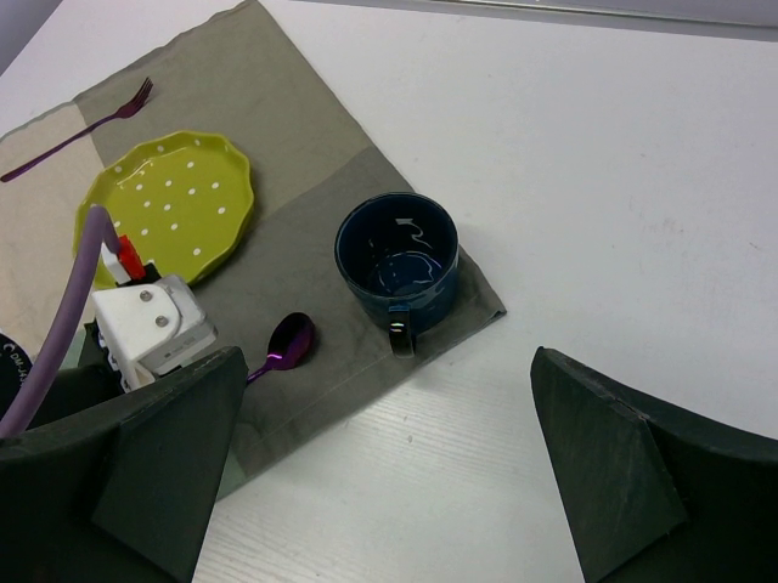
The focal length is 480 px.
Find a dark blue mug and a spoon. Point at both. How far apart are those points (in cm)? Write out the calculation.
Dark blue mug: pixel (395, 243), depth ≈ 41.0 cm
Spoon: pixel (289, 343), depth ≈ 39.2 cm
Gap across the image ≈ 12.0 cm
Depth gap = 41.0 - 39.2 = 1.8 cm
Distance = √(gap across the image² + depth gap²) = √(12.0² + 1.8²) = 12.1 cm
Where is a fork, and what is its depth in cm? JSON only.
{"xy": [134, 106], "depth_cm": 57.6}
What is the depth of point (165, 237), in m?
0.479
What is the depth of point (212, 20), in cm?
62.2
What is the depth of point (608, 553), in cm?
9.6
